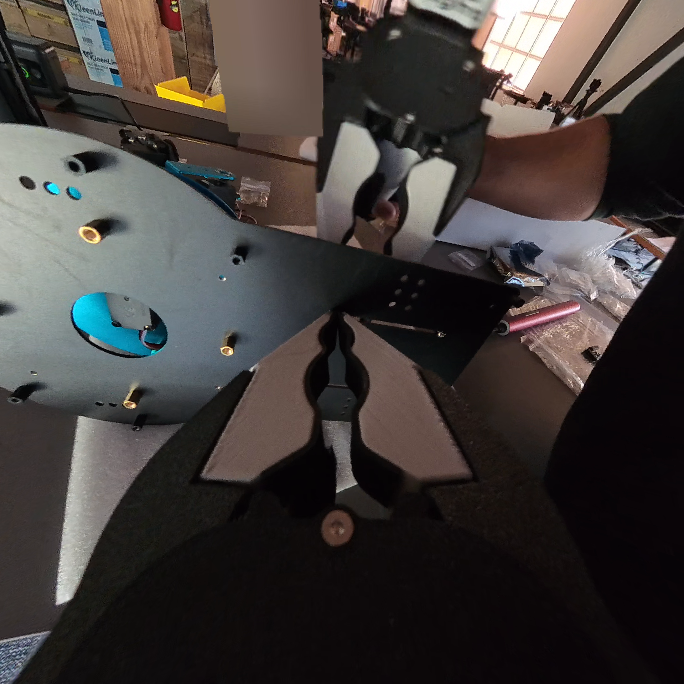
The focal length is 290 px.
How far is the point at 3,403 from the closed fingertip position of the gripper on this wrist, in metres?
0.219

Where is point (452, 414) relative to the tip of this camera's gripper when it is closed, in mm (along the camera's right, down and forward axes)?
(31, 34, -73)

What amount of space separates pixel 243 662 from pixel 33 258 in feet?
0.498

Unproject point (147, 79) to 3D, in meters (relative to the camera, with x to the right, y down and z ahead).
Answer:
(-1.306, -1.762, 1.925)

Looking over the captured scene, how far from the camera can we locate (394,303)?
15.7 cm

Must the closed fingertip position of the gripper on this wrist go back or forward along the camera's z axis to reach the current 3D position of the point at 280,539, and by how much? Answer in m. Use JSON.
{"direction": "back", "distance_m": 0.103}

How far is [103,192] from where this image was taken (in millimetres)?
102

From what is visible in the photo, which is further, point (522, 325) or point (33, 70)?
point (33, 70)

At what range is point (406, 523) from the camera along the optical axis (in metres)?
0.052

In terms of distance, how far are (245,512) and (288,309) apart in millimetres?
102

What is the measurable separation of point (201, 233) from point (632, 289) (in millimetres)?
652

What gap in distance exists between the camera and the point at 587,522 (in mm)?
201

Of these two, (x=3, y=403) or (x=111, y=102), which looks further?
(x=111, y=102)

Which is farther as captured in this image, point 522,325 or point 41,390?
point 522,325

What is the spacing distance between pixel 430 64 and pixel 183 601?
0.761ft

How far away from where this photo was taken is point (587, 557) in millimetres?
192

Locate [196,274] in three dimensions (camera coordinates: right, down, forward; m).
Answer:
(-0.064, -0.030, 0.126)

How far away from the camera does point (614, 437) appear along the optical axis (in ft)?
0.658

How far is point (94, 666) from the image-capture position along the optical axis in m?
0.038

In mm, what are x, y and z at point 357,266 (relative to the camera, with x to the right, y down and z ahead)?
(8, -37, 139)

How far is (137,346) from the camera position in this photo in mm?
160

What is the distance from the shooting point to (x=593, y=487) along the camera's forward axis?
7.99 inches

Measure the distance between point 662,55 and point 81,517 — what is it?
24.106ft

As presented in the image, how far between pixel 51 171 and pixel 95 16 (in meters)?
4.437

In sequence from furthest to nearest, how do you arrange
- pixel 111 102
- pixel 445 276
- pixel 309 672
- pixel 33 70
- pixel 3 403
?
pixel 111 102
pixel 33 70
pixel 3 403
pixel 445 276
pixel 309 672

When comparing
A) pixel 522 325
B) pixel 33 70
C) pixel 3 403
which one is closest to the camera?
pixel 3 403

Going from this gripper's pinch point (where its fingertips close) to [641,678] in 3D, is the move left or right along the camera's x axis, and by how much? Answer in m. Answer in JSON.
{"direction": "right", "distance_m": 0.041}
